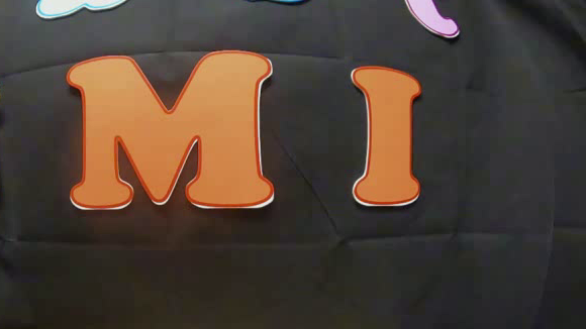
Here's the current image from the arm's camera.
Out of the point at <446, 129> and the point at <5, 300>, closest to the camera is the point at <5, 300>.
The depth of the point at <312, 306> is 0.675m.
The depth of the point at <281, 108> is 0.653m.
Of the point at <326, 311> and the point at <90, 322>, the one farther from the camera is the point at <326, 311>.
